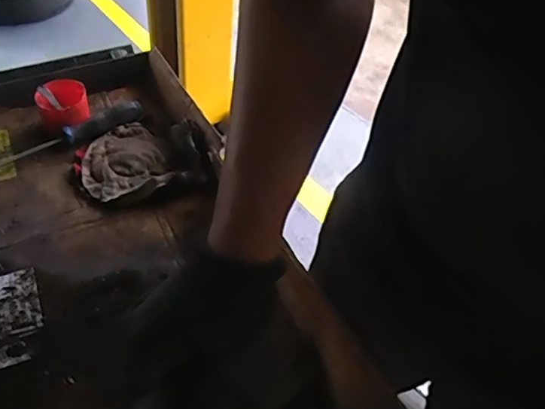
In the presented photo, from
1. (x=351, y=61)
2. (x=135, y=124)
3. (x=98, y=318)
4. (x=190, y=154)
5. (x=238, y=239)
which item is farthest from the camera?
(x=135, y=124)

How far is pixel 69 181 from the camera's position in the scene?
0.564 metres

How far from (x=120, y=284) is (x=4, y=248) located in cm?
13.7

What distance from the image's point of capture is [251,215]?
0.332m

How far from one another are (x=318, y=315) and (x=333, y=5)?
228mm

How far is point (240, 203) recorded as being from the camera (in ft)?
1.092

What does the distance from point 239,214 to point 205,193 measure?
0.220 metres

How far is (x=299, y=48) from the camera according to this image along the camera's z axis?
1.194 ft

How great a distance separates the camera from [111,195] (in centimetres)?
53.8

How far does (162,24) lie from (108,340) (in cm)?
125.4

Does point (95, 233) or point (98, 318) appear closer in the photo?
point (98, 318)

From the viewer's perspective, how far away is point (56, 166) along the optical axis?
0.580m

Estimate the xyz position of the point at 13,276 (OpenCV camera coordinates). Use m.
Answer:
(-0.255, 0.072, 0.458)

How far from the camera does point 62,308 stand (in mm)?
444

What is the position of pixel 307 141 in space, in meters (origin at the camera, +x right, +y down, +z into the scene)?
(0.022, -0.045, 0.369)

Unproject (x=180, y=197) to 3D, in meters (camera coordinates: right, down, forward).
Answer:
(-0.102, -0.008, 0.542)

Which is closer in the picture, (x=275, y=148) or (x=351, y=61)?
(x=275, y=148)

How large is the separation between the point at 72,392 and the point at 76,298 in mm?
95

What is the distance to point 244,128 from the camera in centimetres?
34.6

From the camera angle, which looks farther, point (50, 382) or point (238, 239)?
point (50, 382)

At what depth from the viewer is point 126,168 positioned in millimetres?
564

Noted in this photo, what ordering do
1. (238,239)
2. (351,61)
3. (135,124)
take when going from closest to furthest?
(238,239)
(351,61)
(135,124)

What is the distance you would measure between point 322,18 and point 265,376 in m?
0.246
